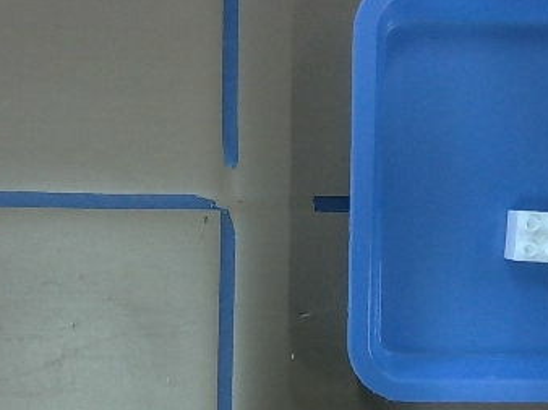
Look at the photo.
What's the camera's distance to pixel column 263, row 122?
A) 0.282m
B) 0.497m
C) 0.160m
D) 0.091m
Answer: B
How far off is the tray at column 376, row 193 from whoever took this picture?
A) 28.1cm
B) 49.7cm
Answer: B
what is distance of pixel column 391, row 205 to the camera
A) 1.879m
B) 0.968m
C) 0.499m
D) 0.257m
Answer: C
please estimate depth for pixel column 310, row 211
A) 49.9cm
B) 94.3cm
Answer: A
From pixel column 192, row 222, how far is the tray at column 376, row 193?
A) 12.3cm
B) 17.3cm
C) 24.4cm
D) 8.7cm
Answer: A
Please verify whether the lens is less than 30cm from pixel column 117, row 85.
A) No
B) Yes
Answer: A
